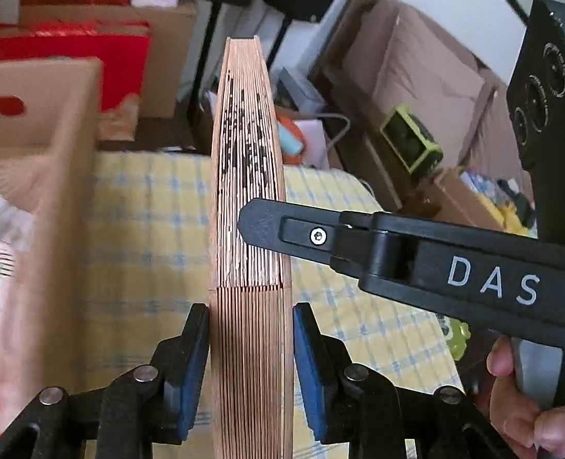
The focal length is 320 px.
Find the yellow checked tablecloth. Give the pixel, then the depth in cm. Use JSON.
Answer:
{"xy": [154, 230], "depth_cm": 28.2}

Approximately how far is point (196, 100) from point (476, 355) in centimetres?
156.7

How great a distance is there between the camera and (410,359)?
0.314 m

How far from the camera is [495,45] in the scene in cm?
112.4

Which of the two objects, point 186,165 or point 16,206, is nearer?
point 16,206

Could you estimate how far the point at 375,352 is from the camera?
0.986 feet

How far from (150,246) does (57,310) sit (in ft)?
0.458

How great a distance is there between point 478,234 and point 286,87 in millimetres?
1086

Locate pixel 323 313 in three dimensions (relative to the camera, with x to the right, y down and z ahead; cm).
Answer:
(4.1, 8.3, 30.6)

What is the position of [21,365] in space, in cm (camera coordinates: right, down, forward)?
(-10.1, 5.4, 8.5)

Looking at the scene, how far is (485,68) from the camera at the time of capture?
3.690 ft

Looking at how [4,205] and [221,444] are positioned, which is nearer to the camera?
[221,444]

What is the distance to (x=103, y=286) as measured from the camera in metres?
0.227

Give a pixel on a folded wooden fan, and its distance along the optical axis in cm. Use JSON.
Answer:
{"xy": [247, 157], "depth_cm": 14.9}

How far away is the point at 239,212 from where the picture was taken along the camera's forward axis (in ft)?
0.417

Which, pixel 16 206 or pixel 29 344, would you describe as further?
pixel 16 206

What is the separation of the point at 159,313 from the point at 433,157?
1.951 ft

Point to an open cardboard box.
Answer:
(76, 157)

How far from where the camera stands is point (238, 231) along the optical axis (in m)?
0.131

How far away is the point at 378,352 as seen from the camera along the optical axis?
11.89 inches
